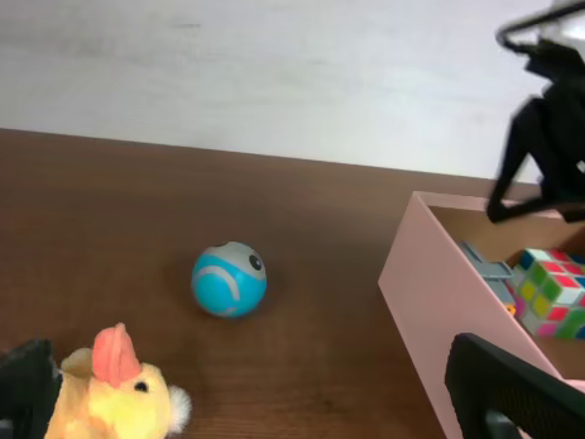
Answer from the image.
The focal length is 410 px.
Are my finger tips less than 36 centimetres off from the blue-striped ball located at column 228, row 281? (Y/N)
Y.
How much more forward travel do the fingers need to be level with the multicoloured cube located at column 567, row 297 (centimetres)? Round it. Leave out the unit.
20
How far should you strafe to line up with the multicoloured cube located at column 567, row 297 (centimetres)? Round it. Leave out the unit. Count left as positive.
-26
